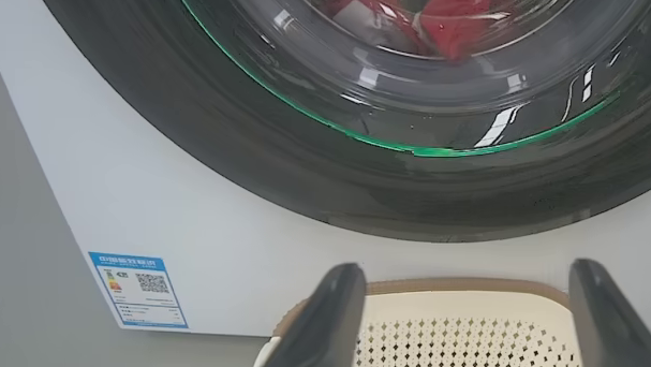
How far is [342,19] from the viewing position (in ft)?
1.36

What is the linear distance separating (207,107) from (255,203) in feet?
0.41

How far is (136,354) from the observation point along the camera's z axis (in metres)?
0.61

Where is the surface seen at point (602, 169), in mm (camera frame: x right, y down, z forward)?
(182, -10, 320)

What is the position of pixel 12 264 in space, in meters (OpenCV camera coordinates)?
(-0.361, 0.097, 0.720)

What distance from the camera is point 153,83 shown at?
0.35 meters

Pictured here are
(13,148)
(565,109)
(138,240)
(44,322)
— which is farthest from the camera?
(13,148)

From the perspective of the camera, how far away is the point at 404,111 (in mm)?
376

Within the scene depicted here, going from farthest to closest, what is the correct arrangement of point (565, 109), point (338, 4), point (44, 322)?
point (44, 322), point (338, 4), point (565, 109)

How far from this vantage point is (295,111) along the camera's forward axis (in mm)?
359

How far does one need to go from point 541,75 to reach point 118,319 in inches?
19.45

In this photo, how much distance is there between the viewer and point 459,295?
48.2cm

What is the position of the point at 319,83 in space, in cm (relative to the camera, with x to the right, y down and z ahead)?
(-0.3, -6.9, 37.8)

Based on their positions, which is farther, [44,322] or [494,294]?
[44,322]

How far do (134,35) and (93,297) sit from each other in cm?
42.8

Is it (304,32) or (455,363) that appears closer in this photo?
(304,32)

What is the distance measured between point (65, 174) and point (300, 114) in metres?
0.22

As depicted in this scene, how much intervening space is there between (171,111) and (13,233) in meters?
0.50

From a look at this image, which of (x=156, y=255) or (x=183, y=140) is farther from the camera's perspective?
(x=156, y=255)

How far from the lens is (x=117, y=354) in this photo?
61.6cm

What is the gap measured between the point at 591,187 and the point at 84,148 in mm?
380

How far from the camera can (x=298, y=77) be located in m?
0.37

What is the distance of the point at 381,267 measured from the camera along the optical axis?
0.49 meters
